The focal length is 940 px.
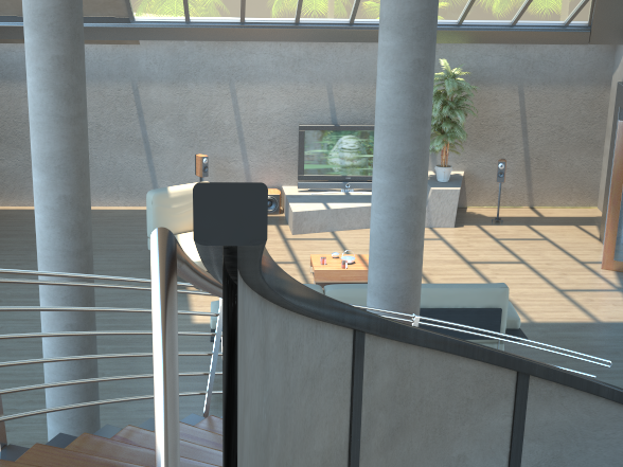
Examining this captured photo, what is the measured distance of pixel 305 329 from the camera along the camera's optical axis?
304 cm

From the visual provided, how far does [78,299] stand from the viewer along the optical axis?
253 inches

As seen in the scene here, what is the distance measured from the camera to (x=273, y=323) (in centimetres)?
256

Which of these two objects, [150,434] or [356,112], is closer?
[150,434]

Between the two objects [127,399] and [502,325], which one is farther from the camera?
[502,325]

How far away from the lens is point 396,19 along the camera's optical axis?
6067 mm

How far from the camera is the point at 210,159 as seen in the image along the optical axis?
1484 cm

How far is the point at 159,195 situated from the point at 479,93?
5.76m

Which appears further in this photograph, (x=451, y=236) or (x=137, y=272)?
(x=451, y=236)

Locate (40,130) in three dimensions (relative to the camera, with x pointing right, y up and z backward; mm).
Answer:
(-1771, 672, -6070)

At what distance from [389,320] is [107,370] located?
582 centimetres

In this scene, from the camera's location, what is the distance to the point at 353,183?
14.7 m

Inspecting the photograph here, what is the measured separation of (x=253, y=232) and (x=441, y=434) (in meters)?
3.66

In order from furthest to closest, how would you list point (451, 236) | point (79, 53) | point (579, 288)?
point (451, 236), point (579, 288), point (79, 53)

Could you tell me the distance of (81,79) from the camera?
6.09m

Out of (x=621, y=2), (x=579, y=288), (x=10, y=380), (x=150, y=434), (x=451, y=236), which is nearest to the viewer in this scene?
(x=150, y=434)

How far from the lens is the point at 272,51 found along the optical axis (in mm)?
14428

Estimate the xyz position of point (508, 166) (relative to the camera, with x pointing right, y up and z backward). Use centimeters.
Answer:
(316, 108, -1527)

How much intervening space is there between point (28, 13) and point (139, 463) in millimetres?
3266

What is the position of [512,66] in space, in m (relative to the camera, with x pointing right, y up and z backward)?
(3.13, 2.62, -14.81)

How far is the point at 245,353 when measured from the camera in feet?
6.58

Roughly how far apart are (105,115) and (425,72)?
364 inches

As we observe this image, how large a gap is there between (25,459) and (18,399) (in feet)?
16.7
